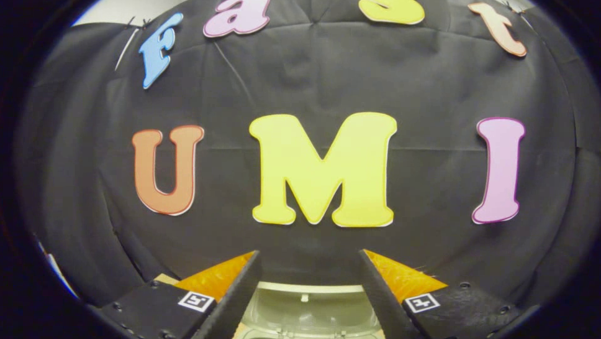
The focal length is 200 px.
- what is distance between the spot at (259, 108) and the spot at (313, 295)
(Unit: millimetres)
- 447 millimetres
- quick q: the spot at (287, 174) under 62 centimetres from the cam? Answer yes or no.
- yes
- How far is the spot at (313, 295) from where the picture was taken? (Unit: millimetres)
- 124 millimetres
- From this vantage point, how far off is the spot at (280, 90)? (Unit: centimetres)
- 44.5 centimetres
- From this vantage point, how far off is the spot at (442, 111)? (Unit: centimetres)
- 35.2 centimetres
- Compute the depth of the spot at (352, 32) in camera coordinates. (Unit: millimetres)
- 382 millimetres
